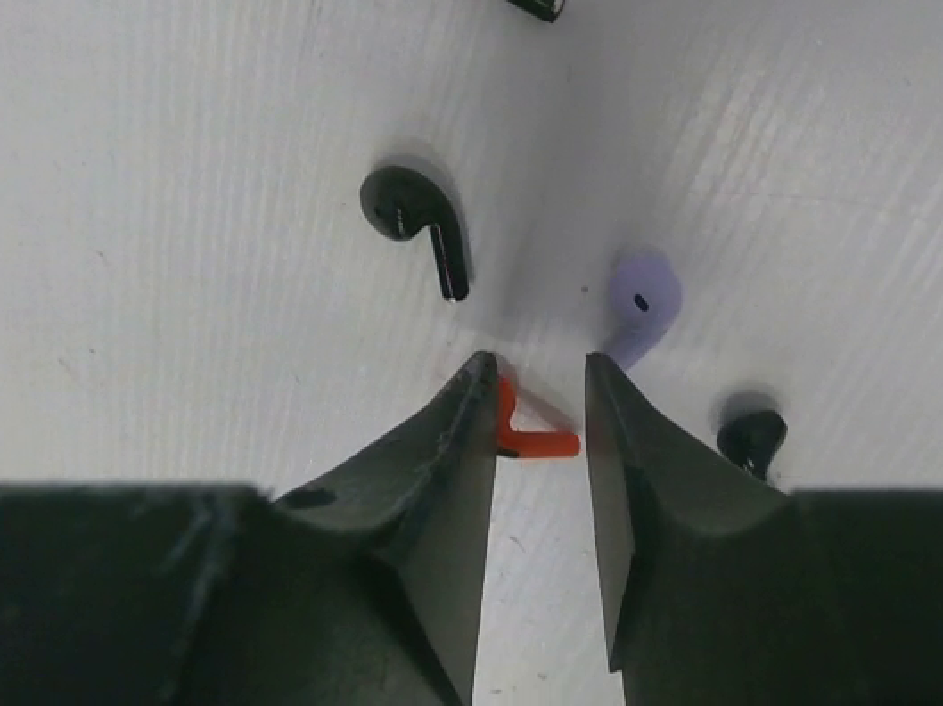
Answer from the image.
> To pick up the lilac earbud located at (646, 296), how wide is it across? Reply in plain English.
The true width of the lilac earbud located at (646, 296) is 1.5 centimeters.
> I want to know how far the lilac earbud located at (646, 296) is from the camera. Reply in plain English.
Looking through the camera, the lilac earbud located at (646, 296) is about 15.3 centimeters away.
